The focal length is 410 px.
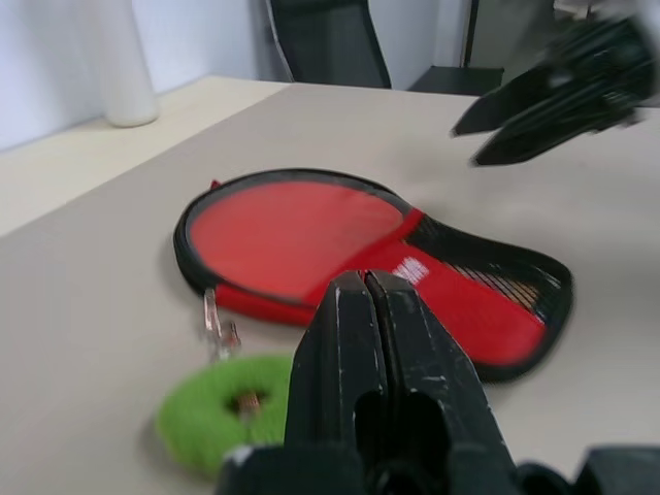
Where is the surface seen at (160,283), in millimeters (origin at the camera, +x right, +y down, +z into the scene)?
(-127, 23, 301)

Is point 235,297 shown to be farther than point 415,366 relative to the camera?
Yes

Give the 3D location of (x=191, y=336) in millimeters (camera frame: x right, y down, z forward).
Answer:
(-88, 54, 256)

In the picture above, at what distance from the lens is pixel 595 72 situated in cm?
21.9

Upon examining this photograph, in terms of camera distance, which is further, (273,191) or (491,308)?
(273,191)

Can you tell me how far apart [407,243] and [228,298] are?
13.3 cm

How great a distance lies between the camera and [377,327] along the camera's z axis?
0.231 feet

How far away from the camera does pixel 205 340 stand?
0.25 metres

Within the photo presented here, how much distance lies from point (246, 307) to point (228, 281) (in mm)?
25

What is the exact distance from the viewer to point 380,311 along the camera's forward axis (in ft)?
0.24

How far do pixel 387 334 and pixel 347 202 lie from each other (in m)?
0.30

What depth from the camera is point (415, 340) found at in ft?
0.22

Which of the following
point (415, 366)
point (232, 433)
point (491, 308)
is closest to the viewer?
point (415, 366)

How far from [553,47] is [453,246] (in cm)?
13.6

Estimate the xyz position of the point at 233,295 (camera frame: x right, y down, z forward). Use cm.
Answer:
(-6.1, 2.8, 25.6)

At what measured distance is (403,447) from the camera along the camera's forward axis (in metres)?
0.06

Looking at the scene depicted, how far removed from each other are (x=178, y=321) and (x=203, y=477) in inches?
4.57

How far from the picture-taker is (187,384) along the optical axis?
18.9 centimetres

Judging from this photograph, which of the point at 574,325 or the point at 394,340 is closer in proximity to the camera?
the point at 394,340

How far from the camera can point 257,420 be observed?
0.567 ft

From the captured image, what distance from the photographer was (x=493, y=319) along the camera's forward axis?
235 millimetres

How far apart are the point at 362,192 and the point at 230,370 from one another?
222mm

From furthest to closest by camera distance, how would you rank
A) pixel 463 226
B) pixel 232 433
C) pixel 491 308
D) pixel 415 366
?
1. pixel 463 226
2. pixel 491 308
3. pixel 232 433
4. pixel 415 366
